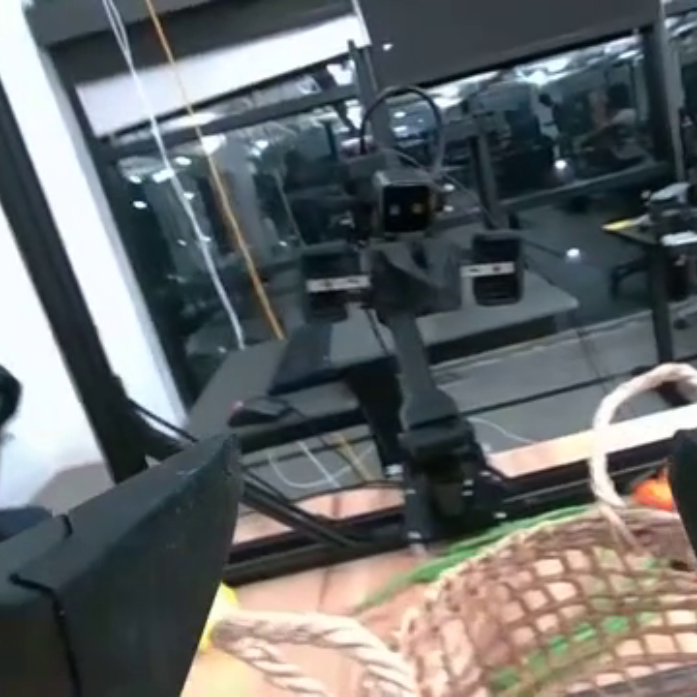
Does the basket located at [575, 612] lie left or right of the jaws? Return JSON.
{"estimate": "right"}
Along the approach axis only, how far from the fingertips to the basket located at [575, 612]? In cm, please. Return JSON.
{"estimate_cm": 26.4}
